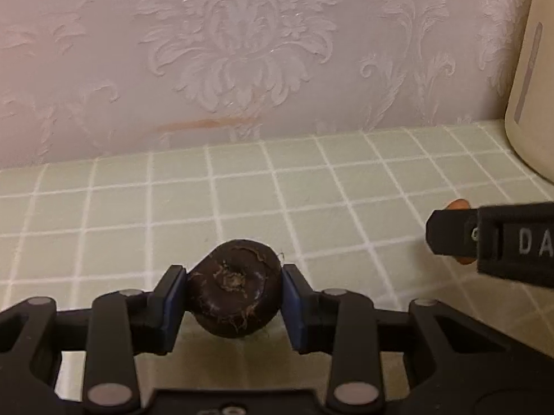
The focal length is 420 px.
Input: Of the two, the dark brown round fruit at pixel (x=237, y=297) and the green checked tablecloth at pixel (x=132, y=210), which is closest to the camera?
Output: The dark brown round fruit.
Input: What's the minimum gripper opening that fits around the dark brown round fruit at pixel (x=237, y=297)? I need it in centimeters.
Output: Around 4 centimeters.
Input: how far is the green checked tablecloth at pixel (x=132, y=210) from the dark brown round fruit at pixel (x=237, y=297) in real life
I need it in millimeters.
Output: Around 117 millimeters.
